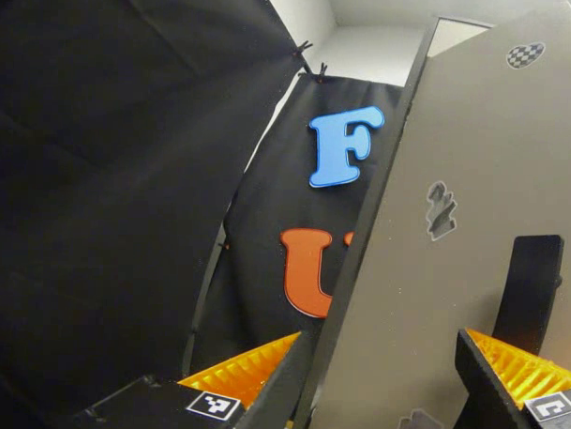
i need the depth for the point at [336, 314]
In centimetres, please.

That's 29.6 centimetres.

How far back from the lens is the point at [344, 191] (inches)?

It's 36.3 inches away.

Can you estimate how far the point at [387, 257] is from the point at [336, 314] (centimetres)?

Roughly 8.9 centimetres in a straight line.

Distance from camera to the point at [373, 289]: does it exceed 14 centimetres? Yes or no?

yes

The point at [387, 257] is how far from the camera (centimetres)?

I'd estimate 27.3 centimetres.

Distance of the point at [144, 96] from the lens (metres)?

I'd say 0.594 metres.

